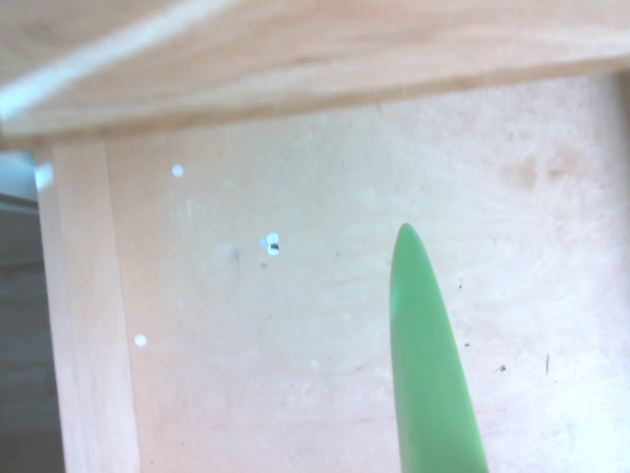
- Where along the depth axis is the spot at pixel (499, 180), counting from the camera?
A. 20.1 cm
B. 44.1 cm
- B
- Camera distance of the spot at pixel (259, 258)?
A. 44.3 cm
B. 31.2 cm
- A
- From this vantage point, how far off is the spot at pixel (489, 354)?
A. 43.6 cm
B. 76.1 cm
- A
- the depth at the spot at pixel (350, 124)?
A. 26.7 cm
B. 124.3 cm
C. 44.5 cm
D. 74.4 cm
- C
